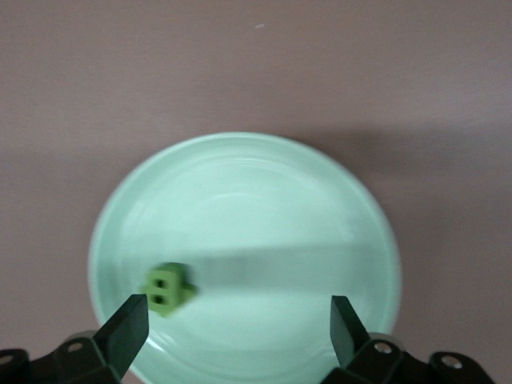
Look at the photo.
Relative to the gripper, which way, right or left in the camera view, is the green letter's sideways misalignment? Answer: left
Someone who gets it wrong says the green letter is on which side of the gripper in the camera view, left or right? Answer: right
